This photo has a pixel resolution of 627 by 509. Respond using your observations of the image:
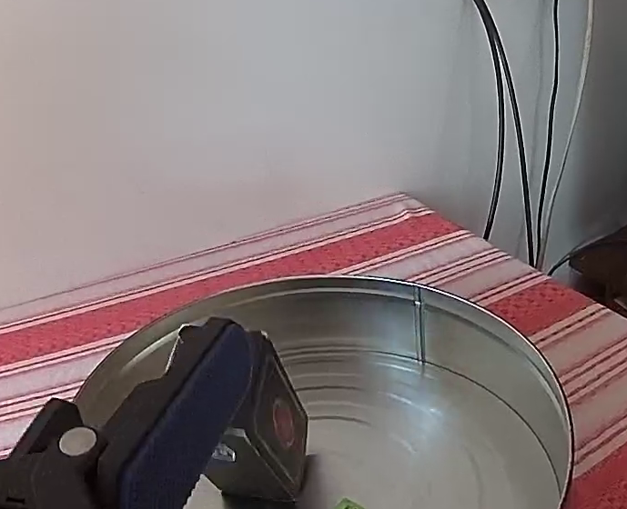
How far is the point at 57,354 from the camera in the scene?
0.43 m

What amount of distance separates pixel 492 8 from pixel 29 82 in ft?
1.69

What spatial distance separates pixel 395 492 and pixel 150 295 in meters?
0.30

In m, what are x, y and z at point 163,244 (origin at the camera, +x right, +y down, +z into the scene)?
(-0.152, -0.006, 0.553)

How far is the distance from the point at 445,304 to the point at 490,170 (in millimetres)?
403

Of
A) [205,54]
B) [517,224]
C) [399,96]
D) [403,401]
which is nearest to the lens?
[403,401]

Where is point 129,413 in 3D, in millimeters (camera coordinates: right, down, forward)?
(-33, 27, 91)

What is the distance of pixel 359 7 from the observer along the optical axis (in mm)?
532

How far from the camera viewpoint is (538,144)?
71.2 centimetres

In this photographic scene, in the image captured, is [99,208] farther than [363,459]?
Yes

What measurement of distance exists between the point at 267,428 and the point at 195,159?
32.5cm

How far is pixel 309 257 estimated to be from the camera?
53.8 cm

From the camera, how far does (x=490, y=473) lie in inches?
11.54

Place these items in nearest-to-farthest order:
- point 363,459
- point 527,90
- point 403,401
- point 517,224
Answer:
point 363,459
point 403,401
point 527,90
point 517,224

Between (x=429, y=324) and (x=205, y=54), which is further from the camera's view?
(x=205, y=54)

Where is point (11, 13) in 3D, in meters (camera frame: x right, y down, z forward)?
(-0.276, -0.184, 0.402)

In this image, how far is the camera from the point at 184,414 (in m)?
0.09

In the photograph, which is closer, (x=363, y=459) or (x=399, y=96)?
(x=363, y=459)

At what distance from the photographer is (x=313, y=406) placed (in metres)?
0.36

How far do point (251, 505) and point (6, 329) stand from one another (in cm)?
31.3

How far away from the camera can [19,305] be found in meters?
0.51

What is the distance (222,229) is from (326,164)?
5.14 inches

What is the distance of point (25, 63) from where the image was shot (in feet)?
1.40
